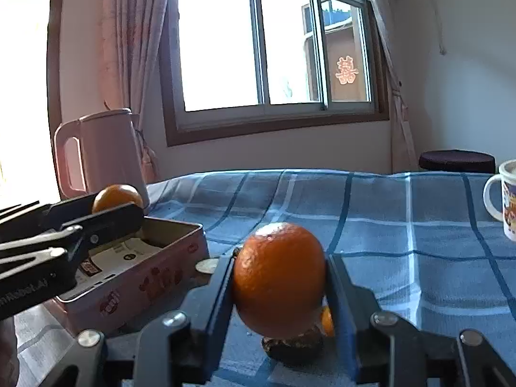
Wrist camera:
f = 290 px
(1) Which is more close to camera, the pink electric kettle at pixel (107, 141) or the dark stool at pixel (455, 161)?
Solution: pink electric kettle
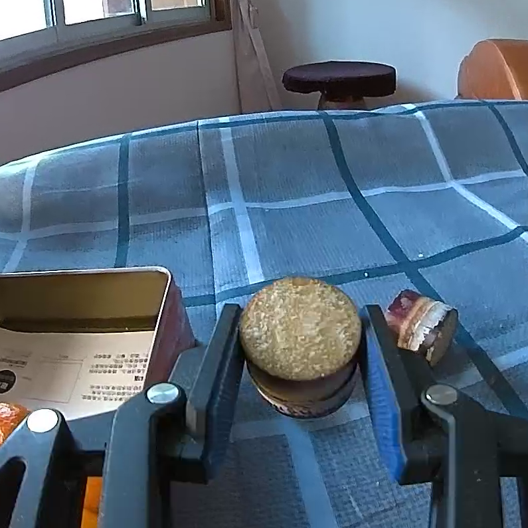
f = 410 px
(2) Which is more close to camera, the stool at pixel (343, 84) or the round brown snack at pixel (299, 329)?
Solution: round brown snack
